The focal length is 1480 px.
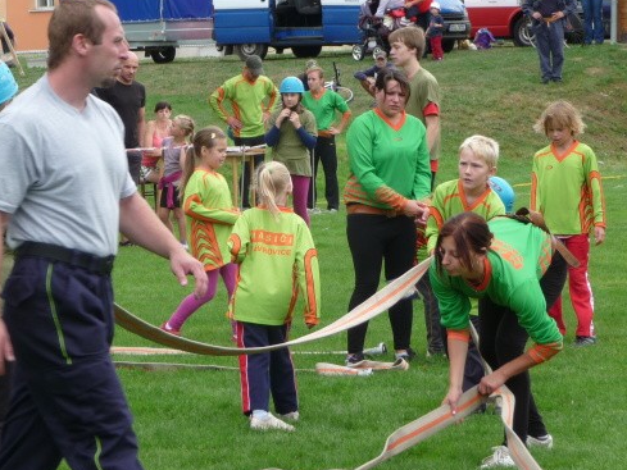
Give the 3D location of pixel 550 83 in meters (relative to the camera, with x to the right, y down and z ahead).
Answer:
(4.40, -2.81, 27.44)

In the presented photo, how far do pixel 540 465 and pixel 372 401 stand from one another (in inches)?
65.1

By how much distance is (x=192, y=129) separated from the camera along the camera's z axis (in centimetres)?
1612

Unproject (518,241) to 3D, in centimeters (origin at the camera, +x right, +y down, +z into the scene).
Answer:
(92, 3, 667)

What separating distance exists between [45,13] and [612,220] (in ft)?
123

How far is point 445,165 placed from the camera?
73.1 ft

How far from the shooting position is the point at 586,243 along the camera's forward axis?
33.4ft

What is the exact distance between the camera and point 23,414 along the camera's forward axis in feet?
16.0

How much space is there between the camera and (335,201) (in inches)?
759

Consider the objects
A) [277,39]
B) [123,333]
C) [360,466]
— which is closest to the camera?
[360,466]

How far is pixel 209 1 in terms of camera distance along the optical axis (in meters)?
38.3

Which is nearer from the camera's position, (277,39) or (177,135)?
(177,135)

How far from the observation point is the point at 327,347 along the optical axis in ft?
35.1

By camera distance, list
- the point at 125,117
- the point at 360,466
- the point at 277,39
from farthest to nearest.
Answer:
the point at 277,39 > the point at 125,117 > the point at 360,466

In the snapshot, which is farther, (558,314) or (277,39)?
(277,39)

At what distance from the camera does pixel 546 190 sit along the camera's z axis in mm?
10060

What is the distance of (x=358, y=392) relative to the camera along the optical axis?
8803 mm

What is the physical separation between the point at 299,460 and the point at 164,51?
29736mm

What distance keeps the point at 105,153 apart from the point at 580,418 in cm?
400

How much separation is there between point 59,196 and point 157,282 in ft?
29.6

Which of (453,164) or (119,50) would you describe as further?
(453,164)

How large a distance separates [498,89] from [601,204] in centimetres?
1710

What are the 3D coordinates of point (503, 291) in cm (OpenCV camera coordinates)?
(82, 24, 641)
